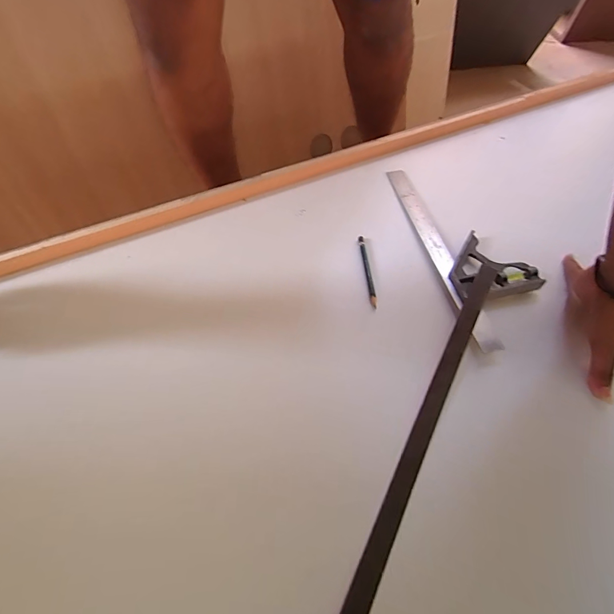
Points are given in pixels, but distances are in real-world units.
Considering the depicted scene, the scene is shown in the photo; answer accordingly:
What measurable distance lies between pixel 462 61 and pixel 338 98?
30.46 inches

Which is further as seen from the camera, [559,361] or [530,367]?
[530,367]

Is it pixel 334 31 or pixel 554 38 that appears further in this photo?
pixel 554 38

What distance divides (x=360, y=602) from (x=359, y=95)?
65.0 centimetres

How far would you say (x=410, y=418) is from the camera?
350 millimetres

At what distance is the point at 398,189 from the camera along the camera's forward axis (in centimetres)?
51.3

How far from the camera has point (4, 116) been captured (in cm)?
60.9

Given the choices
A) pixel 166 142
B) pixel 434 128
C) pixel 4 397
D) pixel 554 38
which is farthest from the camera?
pixel 554 38

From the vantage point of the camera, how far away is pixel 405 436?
34.2 cm

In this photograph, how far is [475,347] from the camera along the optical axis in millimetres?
386

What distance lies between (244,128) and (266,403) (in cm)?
63.3

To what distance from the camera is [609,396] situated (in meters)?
0.360

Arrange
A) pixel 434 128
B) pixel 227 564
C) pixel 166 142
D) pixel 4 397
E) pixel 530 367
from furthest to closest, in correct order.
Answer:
pixel 166 142, pixel 434 128, pixel 530 367, pixel 227 564, pixel 4 397

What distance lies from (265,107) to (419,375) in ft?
2.300

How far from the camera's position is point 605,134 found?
0.642m

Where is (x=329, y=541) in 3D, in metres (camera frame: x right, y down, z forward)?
(0.023, 0.236, 0.359)

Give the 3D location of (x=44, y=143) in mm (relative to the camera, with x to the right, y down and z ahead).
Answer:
(-480, -300, 653)

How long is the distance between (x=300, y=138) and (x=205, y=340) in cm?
59.9

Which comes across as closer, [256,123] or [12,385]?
[12,385]

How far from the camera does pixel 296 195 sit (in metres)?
0.489

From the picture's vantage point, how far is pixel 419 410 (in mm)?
351

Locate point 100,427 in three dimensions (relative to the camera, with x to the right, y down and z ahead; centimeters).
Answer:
(-24.1, 14.1, 41.7)

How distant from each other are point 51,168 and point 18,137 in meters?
0.064
